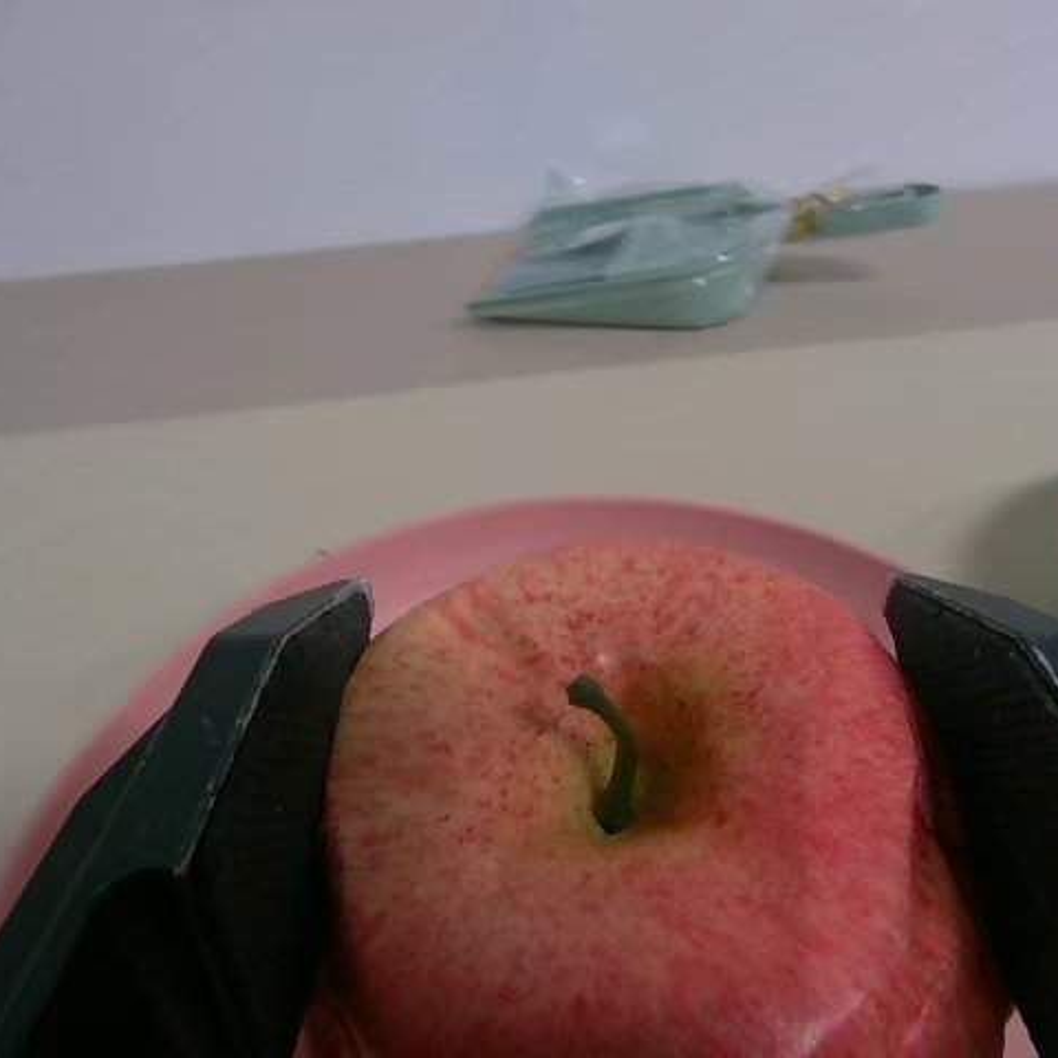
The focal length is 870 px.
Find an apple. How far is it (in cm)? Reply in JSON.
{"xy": [635, 821], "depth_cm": 7.8}
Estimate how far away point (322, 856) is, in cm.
7.4
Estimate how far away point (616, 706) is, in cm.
8.5
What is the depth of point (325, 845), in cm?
7.4
